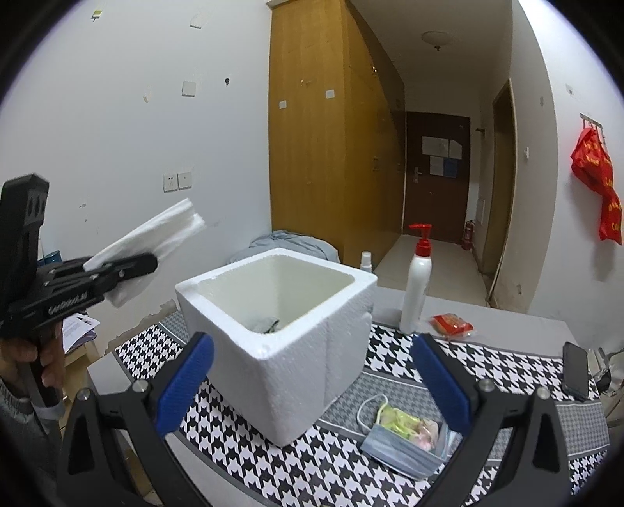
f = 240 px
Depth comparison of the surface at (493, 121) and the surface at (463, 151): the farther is the surface at (463, 151).
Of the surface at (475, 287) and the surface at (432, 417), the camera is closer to the surface at (432, 417).
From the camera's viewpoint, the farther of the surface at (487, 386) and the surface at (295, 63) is the surface at (295, 63).
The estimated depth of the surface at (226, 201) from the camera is 136 centimeters.
